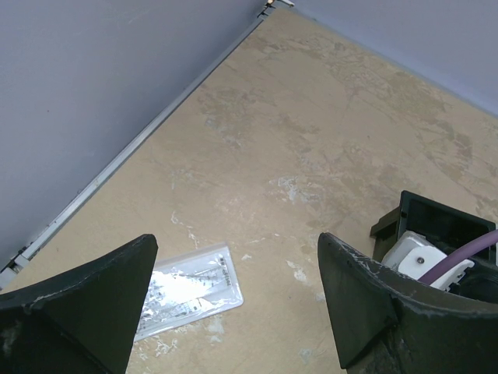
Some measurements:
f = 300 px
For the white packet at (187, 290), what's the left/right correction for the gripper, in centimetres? Left: 7.1 centimetres
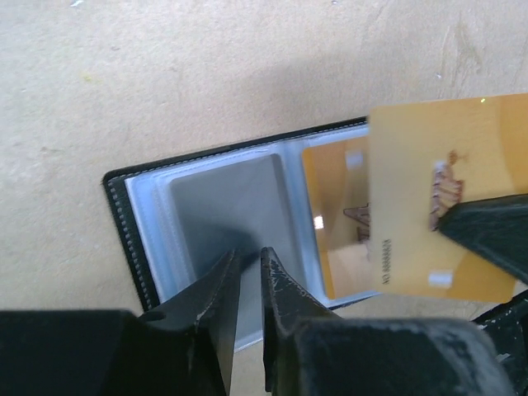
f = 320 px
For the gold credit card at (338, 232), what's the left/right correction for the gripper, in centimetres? Right: 4.6 centimetres
